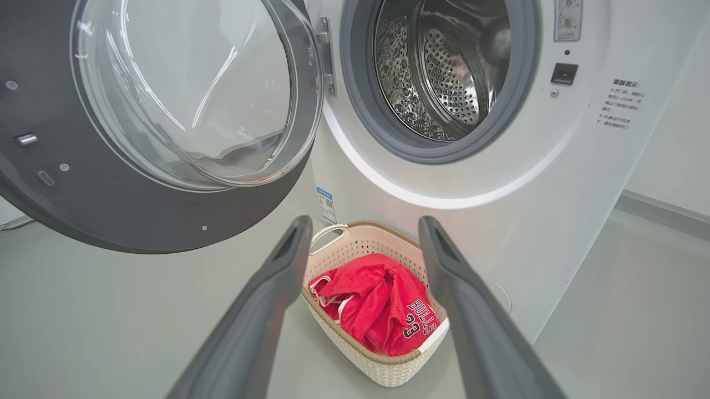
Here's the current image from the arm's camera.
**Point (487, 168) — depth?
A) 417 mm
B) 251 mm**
A) 417 mm

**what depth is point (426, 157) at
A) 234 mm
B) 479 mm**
B) 479 mm

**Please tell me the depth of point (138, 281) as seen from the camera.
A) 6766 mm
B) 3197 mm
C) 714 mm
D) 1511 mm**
C) 714 mm

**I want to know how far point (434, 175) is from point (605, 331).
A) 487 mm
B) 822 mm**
A) 487 mm

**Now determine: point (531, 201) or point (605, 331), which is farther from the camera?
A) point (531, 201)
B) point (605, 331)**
B) point (605, 331)

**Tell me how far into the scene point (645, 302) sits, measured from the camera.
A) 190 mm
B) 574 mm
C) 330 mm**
B) 574 mm

